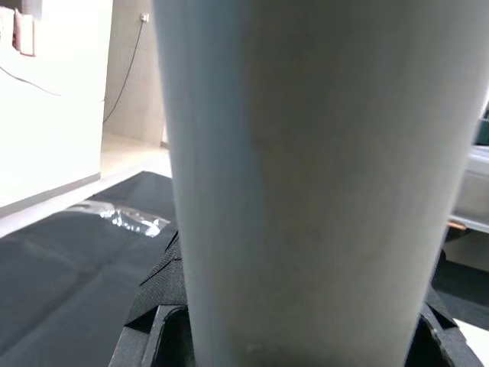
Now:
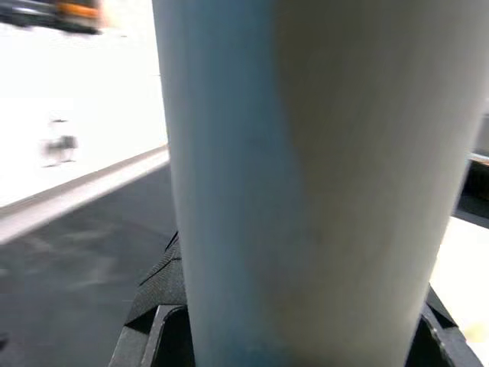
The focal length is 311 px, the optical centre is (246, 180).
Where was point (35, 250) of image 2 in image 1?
out of view
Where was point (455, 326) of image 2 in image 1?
on the gripper
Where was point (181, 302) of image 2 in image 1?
on the gripper
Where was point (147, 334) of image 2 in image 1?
on the gripper
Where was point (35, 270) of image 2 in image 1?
out of view
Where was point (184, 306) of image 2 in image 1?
on the gripper
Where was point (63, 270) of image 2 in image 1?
out of view
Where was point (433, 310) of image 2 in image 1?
on the gripper
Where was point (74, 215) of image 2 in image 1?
out of view
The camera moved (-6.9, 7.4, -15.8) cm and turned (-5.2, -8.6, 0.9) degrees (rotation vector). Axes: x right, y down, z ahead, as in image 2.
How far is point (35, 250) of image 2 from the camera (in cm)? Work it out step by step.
In image 1: out of view, so can't triangulate
Estimated depth ~ 35.9 cm
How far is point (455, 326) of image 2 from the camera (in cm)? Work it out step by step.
In image 1: it moves with the camera, so can't triangulate
Estimated depth ~ 6.6 cm
